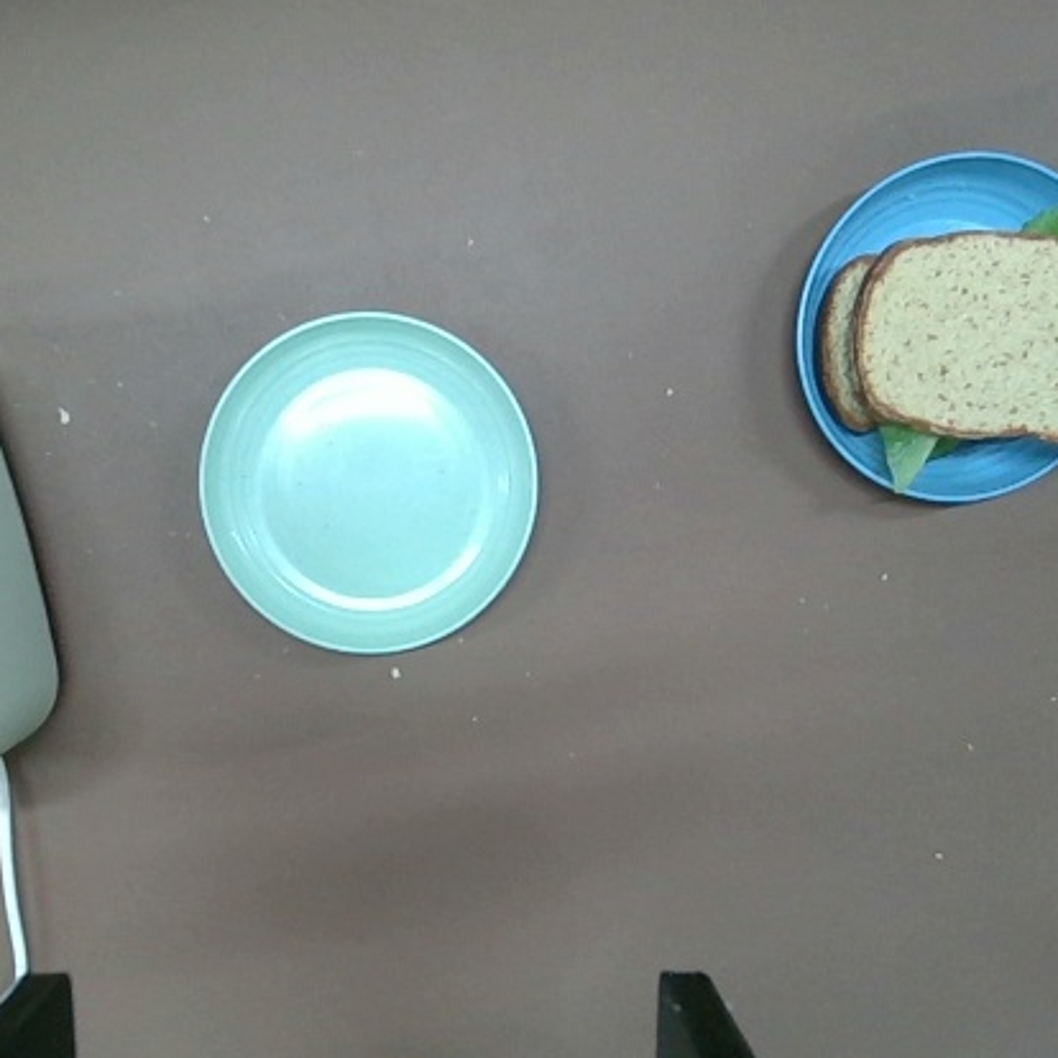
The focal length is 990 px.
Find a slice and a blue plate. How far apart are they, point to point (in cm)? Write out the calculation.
Slice: at (990, 333), depth: about 54.0 cm
Blue plate: at (954, 192), depth: about 57.8 cm
Difference across the image: about 9.4 cm
Depth difference = 57.8 - 54.0 = 3.8 cm
Straight-line distance = sqrt(difference across the image^2 + depth difference^2) = sqrt(9.4^2 + 3.8^2) = 10.1 cm
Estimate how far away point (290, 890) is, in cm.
64.4
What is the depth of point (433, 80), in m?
0.568
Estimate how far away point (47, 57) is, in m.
0.561
